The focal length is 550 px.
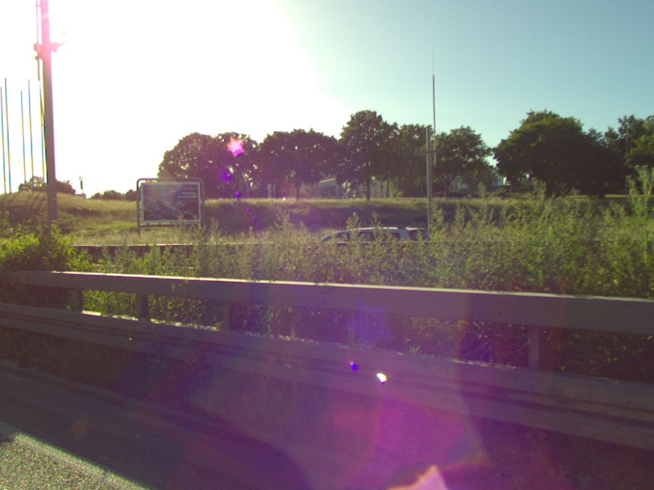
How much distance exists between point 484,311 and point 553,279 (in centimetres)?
68

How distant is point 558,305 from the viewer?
334 cm

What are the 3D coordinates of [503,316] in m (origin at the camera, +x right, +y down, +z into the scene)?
(1.09, 0.44, 3.59)

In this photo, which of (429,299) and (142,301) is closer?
(429,299)

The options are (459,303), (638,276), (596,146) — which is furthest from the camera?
(596,146)

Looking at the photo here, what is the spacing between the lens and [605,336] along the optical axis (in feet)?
12.7

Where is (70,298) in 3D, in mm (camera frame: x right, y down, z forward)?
(-3510, 706, 7189)

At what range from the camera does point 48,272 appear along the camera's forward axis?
6533mm

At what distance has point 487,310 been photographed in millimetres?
3584

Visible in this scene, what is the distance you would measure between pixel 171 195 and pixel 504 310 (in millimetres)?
68524

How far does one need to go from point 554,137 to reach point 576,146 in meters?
2.48

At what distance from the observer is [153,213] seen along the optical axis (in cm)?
6771

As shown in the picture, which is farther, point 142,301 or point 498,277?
point 142,301

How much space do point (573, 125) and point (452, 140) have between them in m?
14.0

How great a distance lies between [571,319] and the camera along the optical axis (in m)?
3.27

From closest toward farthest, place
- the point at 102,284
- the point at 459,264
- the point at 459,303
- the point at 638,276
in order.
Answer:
the point at 459,303
the point at 638,276
the point at 459,264
the point at 102,284

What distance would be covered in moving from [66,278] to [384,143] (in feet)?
247

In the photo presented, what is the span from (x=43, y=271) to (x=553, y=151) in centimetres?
6585

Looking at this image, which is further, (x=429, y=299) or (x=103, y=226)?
(x=103, y=226)

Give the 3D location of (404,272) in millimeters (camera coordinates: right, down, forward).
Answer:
(690, 237, 5102)

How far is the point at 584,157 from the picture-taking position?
6460 centimetres

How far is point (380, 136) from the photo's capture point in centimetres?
7961

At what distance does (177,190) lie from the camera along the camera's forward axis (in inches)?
2704
